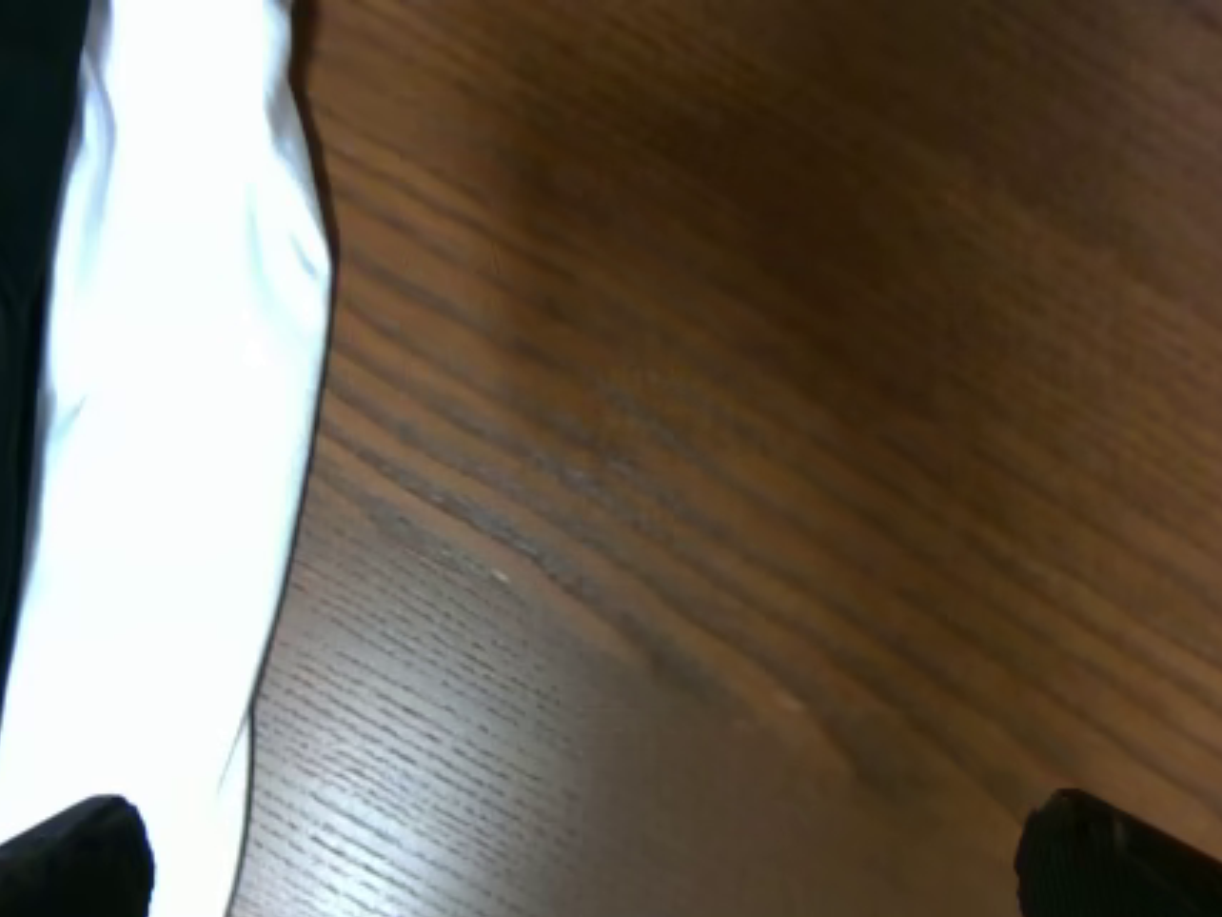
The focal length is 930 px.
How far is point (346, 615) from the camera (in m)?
0.230
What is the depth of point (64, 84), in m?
0.200
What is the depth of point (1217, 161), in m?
0.222
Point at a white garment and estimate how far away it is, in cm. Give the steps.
Location: (192, 252)
Endpoints: (41, 491), (293, 527)
Apparent size = √((293 - 41)² + (527 - 491)²) = 255 px
Real size ≈ 5.8 cm
Distance from the camera = focal length × real size / apparent size = 930 × 5.8 / 255 = 21.2 cm
